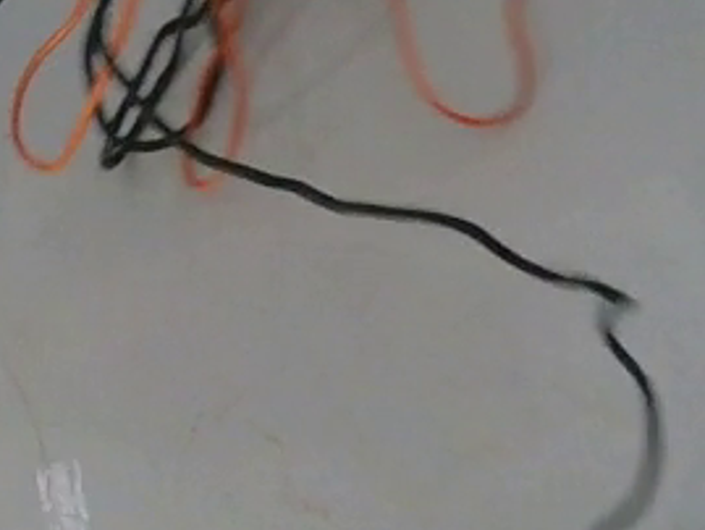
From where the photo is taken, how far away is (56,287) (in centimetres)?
24.1

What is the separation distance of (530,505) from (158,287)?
0.096 meters

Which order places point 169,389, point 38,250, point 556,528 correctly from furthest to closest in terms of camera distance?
point 38,250
point 169,389
point 556,528

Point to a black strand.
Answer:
(653, 436)

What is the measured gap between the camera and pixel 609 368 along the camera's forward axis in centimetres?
21.0

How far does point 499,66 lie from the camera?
246 millimetres

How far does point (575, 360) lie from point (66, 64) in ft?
0.504

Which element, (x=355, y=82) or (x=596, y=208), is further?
(x=355, y=82)

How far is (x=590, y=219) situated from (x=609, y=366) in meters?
0.033

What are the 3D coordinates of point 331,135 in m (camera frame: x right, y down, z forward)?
(-0.005, -0.030, 0.246)

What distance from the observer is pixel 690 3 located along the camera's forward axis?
0.802ft

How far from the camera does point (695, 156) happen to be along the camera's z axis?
0.746ft

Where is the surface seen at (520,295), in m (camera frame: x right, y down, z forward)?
(0.034, 0.007, 0.220)

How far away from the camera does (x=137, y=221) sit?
0.805 feet

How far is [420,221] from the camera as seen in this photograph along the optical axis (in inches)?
9.12

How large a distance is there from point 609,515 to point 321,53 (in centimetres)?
12.9

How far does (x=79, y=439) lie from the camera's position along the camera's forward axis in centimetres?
22.2

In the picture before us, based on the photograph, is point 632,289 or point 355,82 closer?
point 632,289
